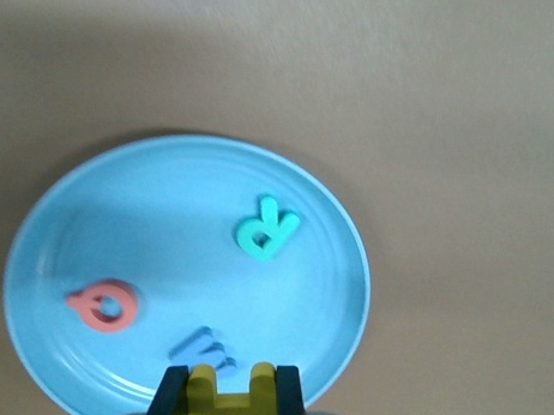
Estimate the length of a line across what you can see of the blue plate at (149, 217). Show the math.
Real span ≈ 19.0 cm
Edge pixels: (4, 295), (366, 257)
Span in pixels = √((366 − 4)² + (295 − 257)²) = 364 px
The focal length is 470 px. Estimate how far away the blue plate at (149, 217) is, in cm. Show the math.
Depth = focal length × real span ÷ span in pixels = 470 × 19.0 ÷ 364 = 24.5 cm
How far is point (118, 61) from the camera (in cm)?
22.4
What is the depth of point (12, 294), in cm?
23.7
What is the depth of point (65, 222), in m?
0.240
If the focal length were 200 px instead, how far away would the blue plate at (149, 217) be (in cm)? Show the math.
Depth = focal length × real span ÷ span in pixels = 200 × 19.0 ÷ 364 = 10.4 cm
